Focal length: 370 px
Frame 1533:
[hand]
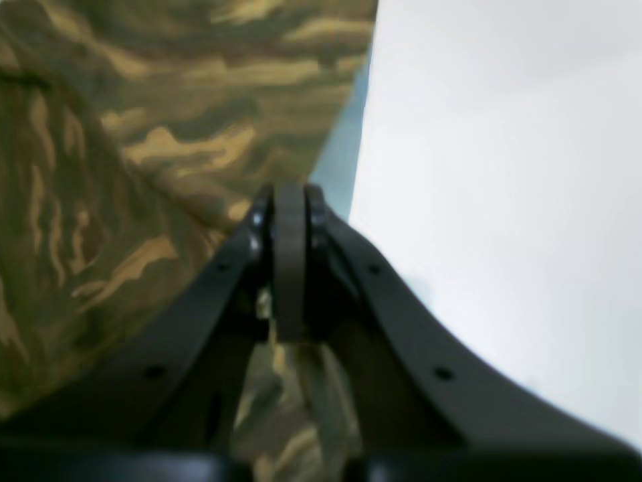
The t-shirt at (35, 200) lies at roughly 23 cm from the camera.
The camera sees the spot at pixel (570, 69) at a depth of 20 cm.
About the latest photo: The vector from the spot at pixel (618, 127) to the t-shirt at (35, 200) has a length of 35 cm.
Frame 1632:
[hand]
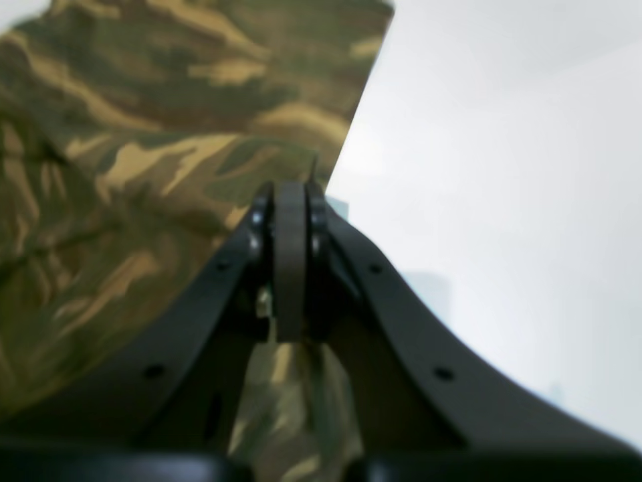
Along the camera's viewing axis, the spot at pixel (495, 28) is 19 cm out.
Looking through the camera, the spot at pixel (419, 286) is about 20 cm away.
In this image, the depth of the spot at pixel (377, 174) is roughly 20 cm.
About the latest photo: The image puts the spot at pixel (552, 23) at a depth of 18 cm.
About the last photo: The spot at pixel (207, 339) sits 6 cm from the camera.
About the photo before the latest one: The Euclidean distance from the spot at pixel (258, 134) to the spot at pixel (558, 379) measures 22 cm.
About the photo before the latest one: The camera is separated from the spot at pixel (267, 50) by 21 cm.
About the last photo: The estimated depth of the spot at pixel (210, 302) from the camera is 7 cm.
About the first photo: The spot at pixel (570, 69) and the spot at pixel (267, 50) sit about 16 cm from each other.
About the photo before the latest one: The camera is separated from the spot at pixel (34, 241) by 23 cm.
